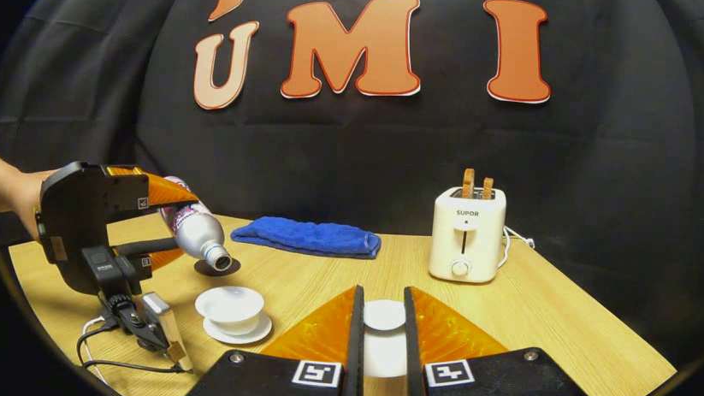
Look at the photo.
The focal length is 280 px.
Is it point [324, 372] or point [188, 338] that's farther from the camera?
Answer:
point [188, 338]
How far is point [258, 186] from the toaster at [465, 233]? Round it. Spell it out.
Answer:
fifty-nine centimetres
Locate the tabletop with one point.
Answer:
[558, 333]
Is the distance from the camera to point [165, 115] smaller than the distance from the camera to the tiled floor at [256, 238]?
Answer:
no tiled floor in view
